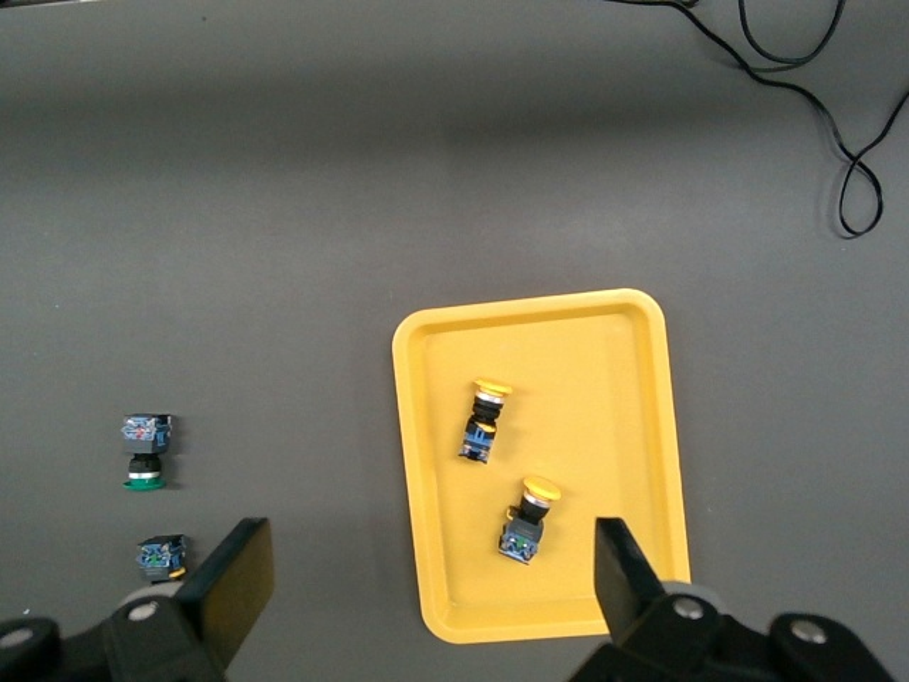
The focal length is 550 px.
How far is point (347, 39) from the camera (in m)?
0.579
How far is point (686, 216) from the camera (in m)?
0.553
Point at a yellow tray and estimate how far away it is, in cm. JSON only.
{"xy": [585, 422], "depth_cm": 56.1}
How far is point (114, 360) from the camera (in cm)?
60.5
